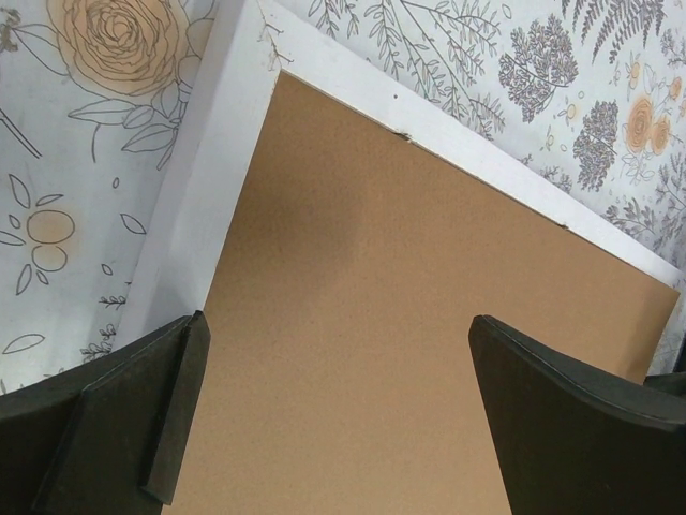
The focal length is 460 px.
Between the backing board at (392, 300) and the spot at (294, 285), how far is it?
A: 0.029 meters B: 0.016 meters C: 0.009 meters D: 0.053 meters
D
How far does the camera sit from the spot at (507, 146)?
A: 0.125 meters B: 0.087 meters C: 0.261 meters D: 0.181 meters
C
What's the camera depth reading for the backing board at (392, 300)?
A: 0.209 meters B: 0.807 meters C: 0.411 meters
A
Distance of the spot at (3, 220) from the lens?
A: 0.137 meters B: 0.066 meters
A
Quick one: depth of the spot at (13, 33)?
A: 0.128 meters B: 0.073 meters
A
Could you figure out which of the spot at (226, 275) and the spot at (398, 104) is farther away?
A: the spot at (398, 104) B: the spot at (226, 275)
A
